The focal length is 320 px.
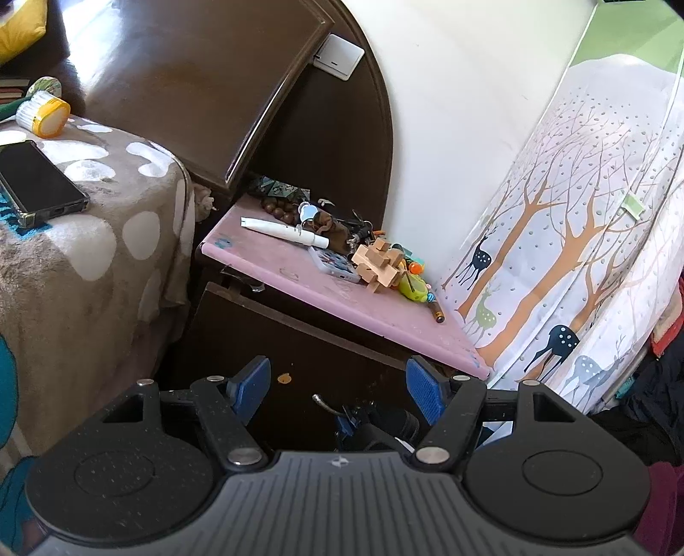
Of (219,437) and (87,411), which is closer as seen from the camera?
(219,437)

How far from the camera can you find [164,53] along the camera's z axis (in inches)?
15.42

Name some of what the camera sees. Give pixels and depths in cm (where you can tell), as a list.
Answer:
- deer-print fabric wardrobe (568, 239): 43.7 cm
- phone (38, 184)
- wooden puzzle (376, 265): 46.5 cm
- white pen-like tube (284, 231): 45.5 cm
- yellow-capped container (42, 113)
- spotted grey blanket (107, 222): 23.3 cm

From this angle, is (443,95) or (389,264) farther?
(443,95)

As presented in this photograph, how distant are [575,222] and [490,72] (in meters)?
0.434

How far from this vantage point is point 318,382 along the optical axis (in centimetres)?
45.0

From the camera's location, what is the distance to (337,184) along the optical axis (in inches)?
26.50

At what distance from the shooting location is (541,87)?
1.961 feet

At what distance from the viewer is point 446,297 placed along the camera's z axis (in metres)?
0.680

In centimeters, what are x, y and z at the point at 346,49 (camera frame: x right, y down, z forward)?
(1.4, -48.0, 52.5)

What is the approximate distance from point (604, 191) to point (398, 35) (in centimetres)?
52.3

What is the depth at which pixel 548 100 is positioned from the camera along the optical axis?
61.4 cm

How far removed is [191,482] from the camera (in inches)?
1.91

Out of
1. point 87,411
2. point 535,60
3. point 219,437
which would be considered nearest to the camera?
point 219,437

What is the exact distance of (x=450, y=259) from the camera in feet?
2.656

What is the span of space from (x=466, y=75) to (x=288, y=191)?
19.65 inches

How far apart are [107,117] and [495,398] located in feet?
2.092

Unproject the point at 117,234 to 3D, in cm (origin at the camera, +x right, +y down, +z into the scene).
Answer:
(-20.6, -4.8, 24.5)
